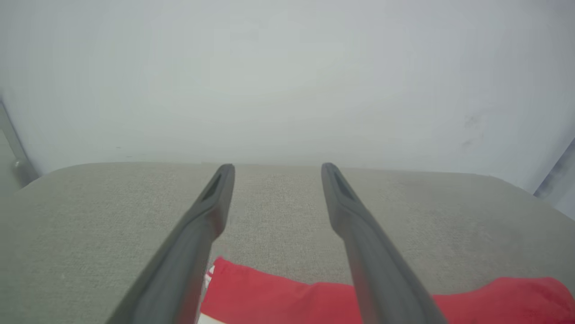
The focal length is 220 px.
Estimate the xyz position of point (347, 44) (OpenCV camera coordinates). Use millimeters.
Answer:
(159, -282, 564)

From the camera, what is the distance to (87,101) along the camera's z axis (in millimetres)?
567

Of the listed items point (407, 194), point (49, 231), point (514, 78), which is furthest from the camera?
point (514, 78)

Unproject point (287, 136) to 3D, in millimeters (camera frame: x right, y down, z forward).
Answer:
(5, -54, 663)

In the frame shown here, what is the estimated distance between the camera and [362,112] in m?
0.654

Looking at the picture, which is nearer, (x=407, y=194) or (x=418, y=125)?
(x=407, y=194)

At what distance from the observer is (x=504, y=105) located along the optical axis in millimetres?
695

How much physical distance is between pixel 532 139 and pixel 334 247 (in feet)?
3.306

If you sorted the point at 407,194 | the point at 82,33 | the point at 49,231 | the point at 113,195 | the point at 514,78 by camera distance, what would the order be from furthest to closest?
1. the point at 514,78
2. the point at 82,33
3. the point at 407,194
4. the point at 113,195
5. the point at 49,231

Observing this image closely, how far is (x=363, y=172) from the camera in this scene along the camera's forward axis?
1.632 feet

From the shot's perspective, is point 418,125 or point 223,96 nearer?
point 223,96

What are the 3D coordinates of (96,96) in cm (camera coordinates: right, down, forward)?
(-49.5, -14.9, 56.3)

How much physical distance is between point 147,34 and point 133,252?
0.490 metres

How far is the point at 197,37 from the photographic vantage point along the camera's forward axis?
522 millimetres

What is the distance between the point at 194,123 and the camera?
618 mm

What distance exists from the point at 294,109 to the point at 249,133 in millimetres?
151

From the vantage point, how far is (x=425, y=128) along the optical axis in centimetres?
70.2

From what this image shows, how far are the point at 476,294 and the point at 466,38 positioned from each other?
66.1 cm

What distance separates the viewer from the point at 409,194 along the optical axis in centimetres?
43.0

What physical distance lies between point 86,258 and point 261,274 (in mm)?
205

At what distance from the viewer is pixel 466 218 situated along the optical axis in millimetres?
376

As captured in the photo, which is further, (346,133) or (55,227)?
(346,133)

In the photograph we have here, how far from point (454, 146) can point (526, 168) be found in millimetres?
423
